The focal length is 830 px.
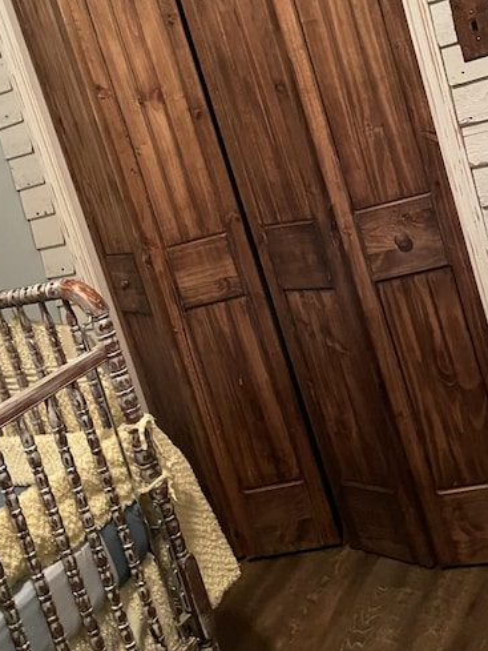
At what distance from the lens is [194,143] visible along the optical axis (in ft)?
7.61

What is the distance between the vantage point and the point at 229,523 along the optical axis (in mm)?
2717

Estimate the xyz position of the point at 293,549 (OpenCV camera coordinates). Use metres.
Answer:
(0.15, 0.68, 2.65)

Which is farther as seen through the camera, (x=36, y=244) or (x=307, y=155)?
(x=36, y=244)

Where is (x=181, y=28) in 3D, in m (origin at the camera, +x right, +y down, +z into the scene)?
(-0.17, -0.81, 2.22)

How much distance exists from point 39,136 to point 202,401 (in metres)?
0.96

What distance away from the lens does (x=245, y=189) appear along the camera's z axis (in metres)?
2.32

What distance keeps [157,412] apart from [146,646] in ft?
3.36

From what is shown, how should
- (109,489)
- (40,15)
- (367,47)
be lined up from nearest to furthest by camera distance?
(109,489)
(367,47)
(40,15)

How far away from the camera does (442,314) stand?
2.14 metres

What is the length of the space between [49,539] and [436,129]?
125 cm

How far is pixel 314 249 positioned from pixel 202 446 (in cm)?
76

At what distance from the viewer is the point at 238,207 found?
92.8 inches

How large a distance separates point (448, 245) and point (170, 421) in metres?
1.10

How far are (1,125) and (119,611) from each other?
5.20ft

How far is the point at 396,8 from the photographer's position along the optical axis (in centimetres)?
191

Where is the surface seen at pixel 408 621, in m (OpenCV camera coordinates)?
(0.42, 0.75, 2.22)

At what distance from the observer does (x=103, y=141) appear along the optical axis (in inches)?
94.8

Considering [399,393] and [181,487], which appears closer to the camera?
[181,487]

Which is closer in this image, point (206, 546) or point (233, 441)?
point (206, 546)

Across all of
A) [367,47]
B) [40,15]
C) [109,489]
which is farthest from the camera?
[40,15]

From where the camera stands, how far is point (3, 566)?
1.49m

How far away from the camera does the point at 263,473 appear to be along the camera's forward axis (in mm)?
2617
